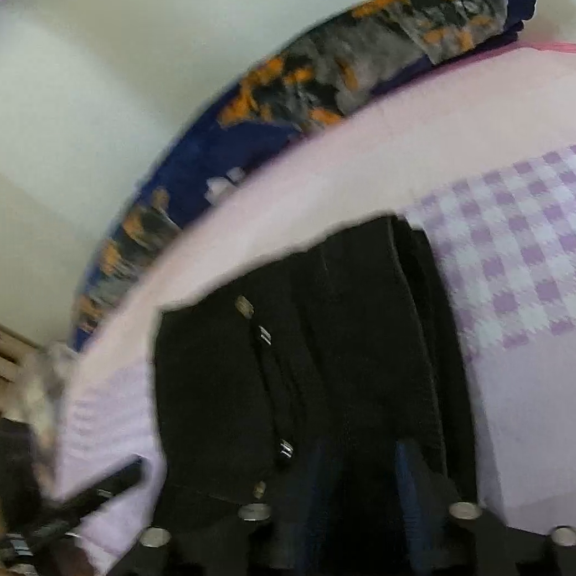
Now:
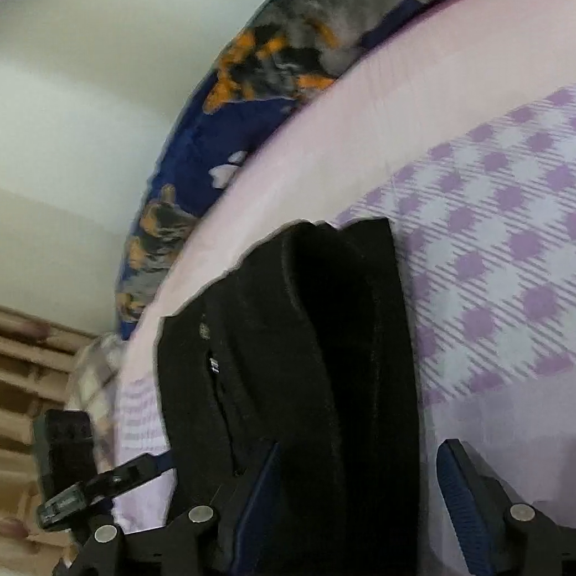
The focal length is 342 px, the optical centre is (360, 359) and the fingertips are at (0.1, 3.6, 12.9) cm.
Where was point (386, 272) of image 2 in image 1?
[430, 267]
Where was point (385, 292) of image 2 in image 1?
[432, 281]
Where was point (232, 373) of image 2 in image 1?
[294, 340]
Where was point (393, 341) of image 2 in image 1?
[442, 317]
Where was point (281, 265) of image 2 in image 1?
[387, 235]
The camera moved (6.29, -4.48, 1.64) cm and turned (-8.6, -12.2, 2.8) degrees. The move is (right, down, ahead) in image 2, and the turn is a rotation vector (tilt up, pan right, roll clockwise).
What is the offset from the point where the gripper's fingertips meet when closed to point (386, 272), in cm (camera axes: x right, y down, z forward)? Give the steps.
In image 1: (430, 267)
Lens distortion: small
Corrected for the turn = (430, 267) rotated by (8.6, 12.2, -2.8) degrees = (511, 194)
Disparity in x = 511 - 386 = 125 px
Pixels from centre = 511 - 360 = 151 px
Depth = (focal length · move right - pixels from centre · move ahead) / disparity = (342 · 6.29 - 151 · 1.64) / 125 = (2151.18 - 247.64) / 125 = 1903.54 / 125 = 15.2 cm
Right of the camera = (x - centre x) · depth / focal length = (386 - 360) · 15.2 / 342 = 1.2 cm
Down from the camera = (y - centre y) · depth / focal length = (272 - 359) · 15.2 / 342 = -3.9 cm
Offset = (right, down, depth) - fingertips = (1.2, -3.9, 15.2) - (0.1, 3.6, 12.9) = (1.1, -7.5, 2.3) cm
Would closing now pinch that exact spot? no
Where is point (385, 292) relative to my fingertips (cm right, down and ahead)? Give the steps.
In image 1: (432, 281)
Lens distortion: small
Corrected for the turn = (432, 281) rotated by (8.6, 12.2, -2.8) degrees = (513, 211)
Disparity in x = 513 - 385 = 128 px
Pixels from centre = 513 - 360 = 153 px
Depth = (focal length · move right - pixels from centre · move ahead) / disparity = (342 · 6.29 - 153 · 1.64) / 128 = (2151.18 - 250.92) / 128 = 1900.26 / 128 = 14.8 cm
Right of the camera = (x - centre x) · depth / focal length = (385 - 360) · 14.8 / 342 = 1.1 cm
Down from the camera = (y - centre y) · depth / focal length = (292 - 359) · 14.8 / 342 = -2.9 cm
Offset = (right, down, depth) - fingertips = (1.1, -2.9, 14.8) - (0.1, 3.6, 12.9) = (1.0, -6.5, 1.9) cm
Would closing now pinch that exact spot? no
